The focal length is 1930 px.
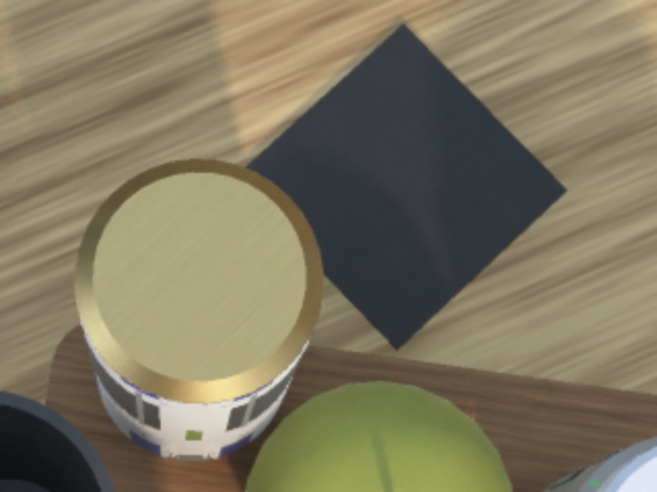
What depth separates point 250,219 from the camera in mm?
410

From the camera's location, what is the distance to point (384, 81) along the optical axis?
55.7 cm

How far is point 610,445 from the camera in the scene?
1.780 ft

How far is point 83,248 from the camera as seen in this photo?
0.409m

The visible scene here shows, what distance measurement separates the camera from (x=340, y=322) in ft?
1.784

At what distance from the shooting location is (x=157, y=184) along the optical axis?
410 millimetres
